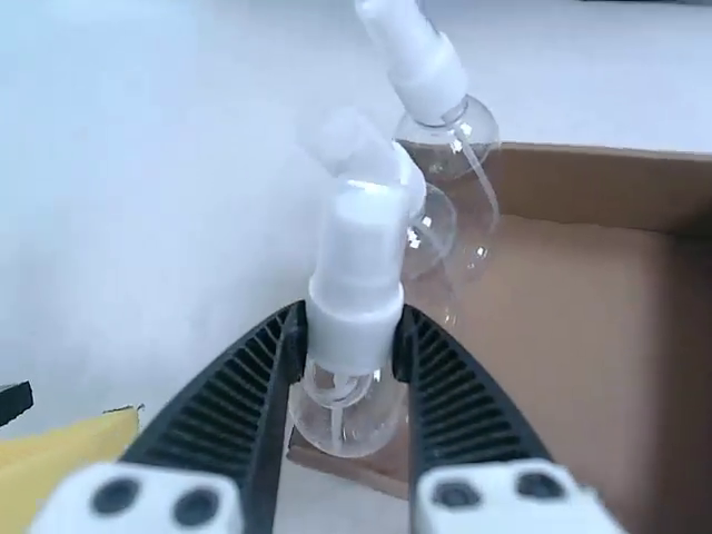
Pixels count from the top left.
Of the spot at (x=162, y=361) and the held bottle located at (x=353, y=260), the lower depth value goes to the held bottle located at (x=353, y=260).
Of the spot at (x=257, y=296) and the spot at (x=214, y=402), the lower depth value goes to the spot at (x=214, y=402).
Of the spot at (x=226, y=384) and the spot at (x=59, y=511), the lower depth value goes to the spot at (x=59, y=511).
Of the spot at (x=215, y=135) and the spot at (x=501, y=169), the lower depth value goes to the spot at (x=501, y=169).
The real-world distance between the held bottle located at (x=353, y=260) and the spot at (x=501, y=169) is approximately 0.134 m.
